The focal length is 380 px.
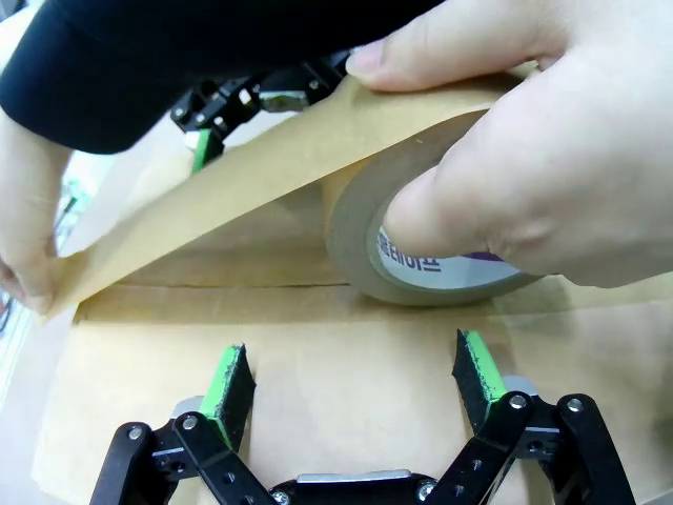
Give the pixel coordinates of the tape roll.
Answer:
(363,231)

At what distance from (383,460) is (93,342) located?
15.2cm

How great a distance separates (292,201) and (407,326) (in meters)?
0.106

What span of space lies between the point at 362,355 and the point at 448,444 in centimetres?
5.0

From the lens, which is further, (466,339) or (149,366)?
(149,366)

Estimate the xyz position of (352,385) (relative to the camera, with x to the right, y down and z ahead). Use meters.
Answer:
(0.006, 0.050, 0.147)

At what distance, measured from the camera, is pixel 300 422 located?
0.140 metres

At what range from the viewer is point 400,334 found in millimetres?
154

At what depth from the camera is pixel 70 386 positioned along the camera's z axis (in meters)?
0.154

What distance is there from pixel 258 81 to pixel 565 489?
24.7 centimetres

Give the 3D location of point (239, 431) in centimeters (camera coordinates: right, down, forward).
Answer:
(-3.4, 5.9, 12.1)

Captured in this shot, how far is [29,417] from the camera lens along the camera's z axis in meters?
0.240

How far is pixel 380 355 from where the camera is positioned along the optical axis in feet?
0.489

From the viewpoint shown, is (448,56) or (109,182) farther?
(109,182)

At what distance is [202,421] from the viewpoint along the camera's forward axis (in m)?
0.097

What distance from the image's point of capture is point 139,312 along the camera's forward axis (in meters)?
0.176

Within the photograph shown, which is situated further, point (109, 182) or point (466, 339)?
point (109, 182)

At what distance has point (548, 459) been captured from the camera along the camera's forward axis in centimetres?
8.7
